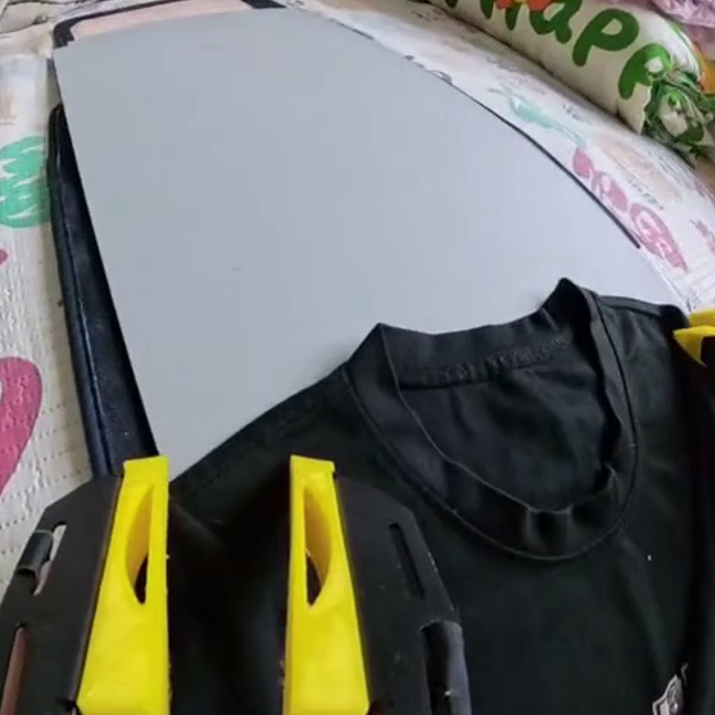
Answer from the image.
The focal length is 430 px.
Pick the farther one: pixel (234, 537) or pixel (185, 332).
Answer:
Pixel (185, 332).
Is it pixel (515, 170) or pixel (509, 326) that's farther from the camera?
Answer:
Pixel (515, 170).
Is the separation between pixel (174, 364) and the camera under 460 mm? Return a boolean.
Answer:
True
